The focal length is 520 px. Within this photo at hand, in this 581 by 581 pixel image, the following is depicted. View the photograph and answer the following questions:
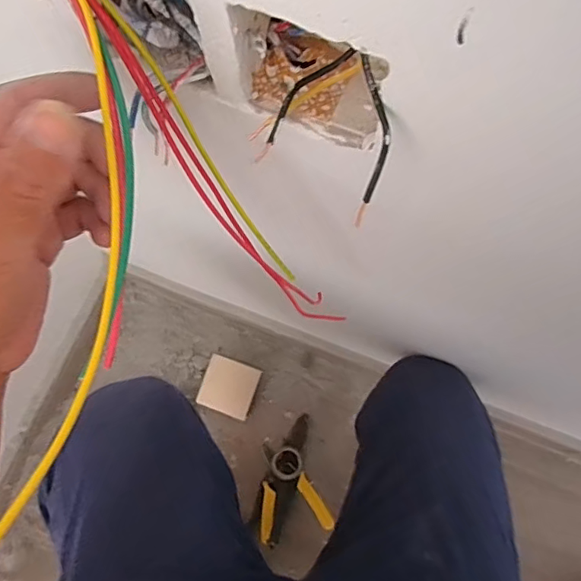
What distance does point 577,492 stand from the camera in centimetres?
78.0

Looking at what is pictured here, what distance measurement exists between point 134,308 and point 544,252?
25.39 inches

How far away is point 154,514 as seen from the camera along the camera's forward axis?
1.379 ft

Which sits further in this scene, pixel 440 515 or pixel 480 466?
pixel 480 466

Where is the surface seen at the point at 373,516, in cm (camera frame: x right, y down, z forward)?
(8.5, 23.1, 53.7)

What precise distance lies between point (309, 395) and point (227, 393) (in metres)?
0.132

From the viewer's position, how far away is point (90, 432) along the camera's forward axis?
0.430 m

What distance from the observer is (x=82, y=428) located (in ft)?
1.407

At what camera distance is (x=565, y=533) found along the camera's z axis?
77.9 centimetres

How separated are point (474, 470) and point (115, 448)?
0.361 m

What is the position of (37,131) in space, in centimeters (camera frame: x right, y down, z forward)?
(-8.8, -5.5, 18.4)

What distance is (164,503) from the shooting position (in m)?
0.428

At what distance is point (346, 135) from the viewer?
10.46 inches

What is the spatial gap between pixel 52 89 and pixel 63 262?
2.009ft

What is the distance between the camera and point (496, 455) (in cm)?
57.4

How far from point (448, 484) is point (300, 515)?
0.322 meters

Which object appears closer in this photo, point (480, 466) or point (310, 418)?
point (480, 466)

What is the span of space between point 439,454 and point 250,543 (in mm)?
210

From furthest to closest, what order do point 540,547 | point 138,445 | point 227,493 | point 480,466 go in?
point 540,547 > point 480,466 > point 227,493 > point 138,445

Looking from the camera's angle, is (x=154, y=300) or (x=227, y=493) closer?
(x=227, y=493)

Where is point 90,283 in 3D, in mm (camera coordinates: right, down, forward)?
(-318, -12, 844)

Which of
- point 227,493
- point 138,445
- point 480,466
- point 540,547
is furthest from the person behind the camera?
point 540,547

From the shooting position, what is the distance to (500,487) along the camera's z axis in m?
0.545
